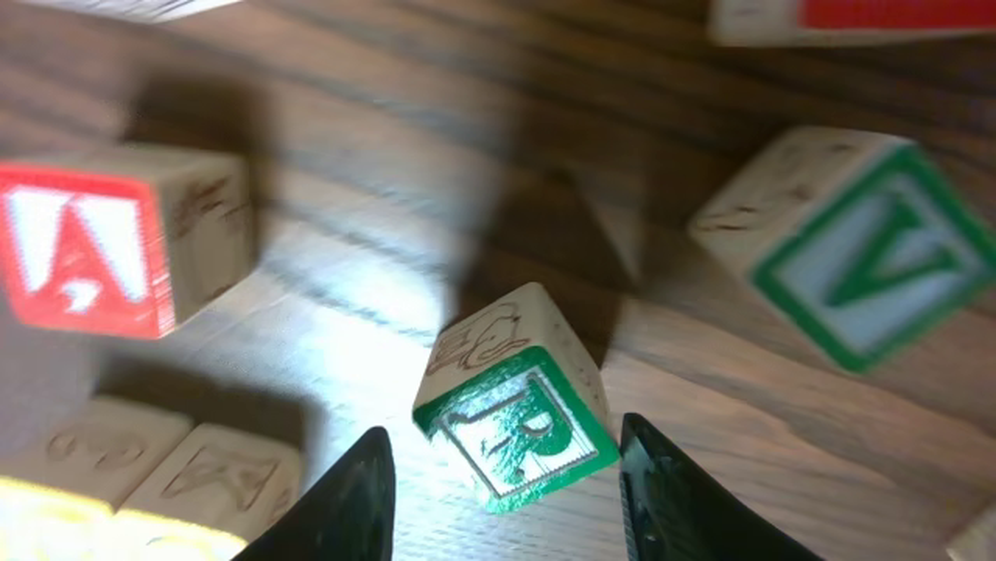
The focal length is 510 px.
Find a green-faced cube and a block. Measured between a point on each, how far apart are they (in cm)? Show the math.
Green-faced cube: pixel (838, 223), depth ≈ 7.7 cm
Block: pixel (126, 220), depth ≈ 8.5 cm
Gap in the image plane ≈ 11.5 cm
Depth gap = 8.5 - 7.7 = 0.8 cm
Straight-line distance = √(gap in the image plane² + depth gap²) = √(11.5² + 0.8²) = 11.5 cm
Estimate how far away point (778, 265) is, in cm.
8.0
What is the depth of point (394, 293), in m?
0.12
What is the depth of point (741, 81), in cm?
9.9
